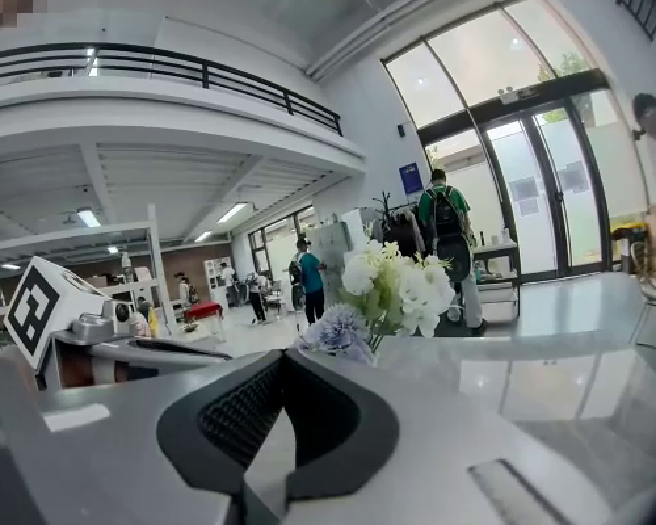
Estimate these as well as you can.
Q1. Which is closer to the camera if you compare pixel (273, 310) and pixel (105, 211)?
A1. Pretty sure it's pixel (105, 211).

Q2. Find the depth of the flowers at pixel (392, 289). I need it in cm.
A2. It's about 21 cm away.

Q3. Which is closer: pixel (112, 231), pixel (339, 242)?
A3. It's pixel (112, 231).

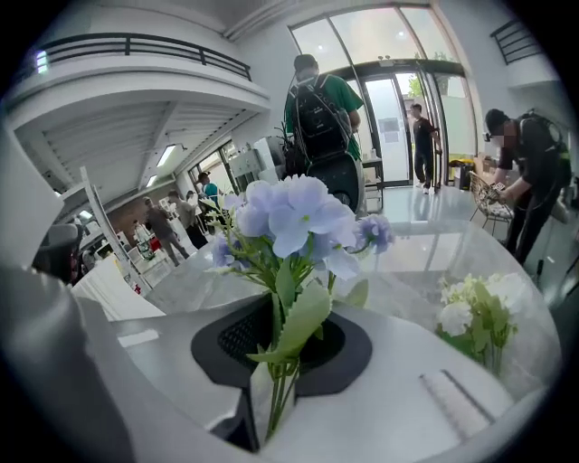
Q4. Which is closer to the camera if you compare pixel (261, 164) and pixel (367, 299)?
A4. Pretty sure it's pixel (367, 299).

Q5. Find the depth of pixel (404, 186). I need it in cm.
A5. It's about 237 cm away.

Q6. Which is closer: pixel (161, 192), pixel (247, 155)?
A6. It's pixel (247, 155).

